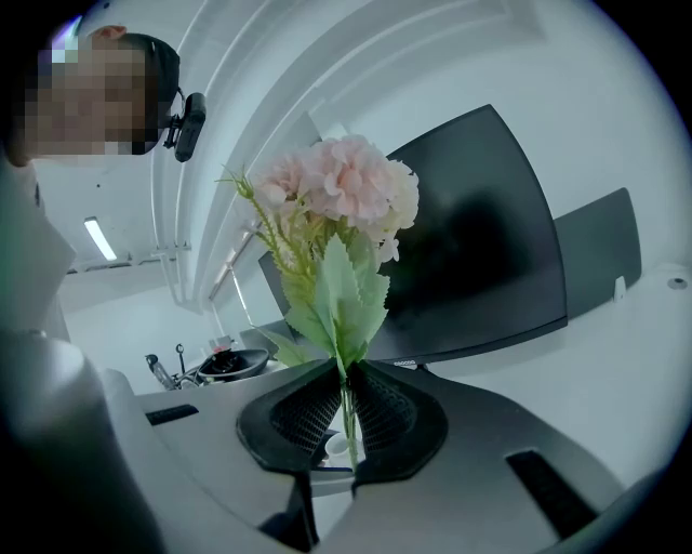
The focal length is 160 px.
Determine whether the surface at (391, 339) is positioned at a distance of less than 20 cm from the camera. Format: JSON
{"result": false}
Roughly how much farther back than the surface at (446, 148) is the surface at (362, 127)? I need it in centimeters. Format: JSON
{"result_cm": 26.0}
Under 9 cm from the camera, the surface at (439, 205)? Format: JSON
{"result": false}
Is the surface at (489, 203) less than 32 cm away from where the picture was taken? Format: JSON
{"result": true}
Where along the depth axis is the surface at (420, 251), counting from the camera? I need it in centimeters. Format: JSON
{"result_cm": 22.8}
